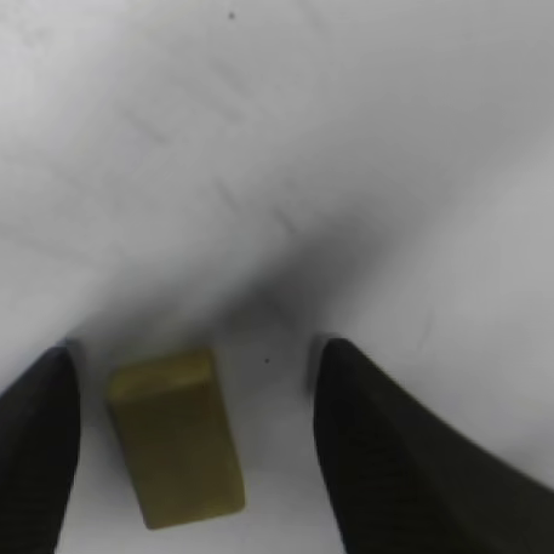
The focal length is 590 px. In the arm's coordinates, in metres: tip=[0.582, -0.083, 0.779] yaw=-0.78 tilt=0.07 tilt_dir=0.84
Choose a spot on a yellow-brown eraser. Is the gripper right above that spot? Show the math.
Yellow-brown eraser: pixel (176, 435)
Where the gripper would land: (200, 393)
Gap right in the picture ≈ -0.005 m
Gap up in the picture ≈ -0.005 m
Picture right, in the arm's axes = (cos(yaw), sin(yaw)) = (cos(-0.78), sin(-0.78)) = (0.711, -0.703)
Picture up, in the arm's axes = (-sin(yaw), cos(yaw)) = (0.703, 0.711)
Move = gap right * picture right + gap up * picture up = -0.005 * (0.711, -0.703) + (-0.005) * (0.703, 0.711) = (-0.007, 0.000) m
New position = tip + move = (0.582, -0.083) + (-0.007, 0.000) = (0.575, -0.083) m
Distance to move = sqrt((-0.007)^2 + 0.000^2) = 0.007 m
Lined up (within 0.02 m)? 0.007 < 0.02, so yes
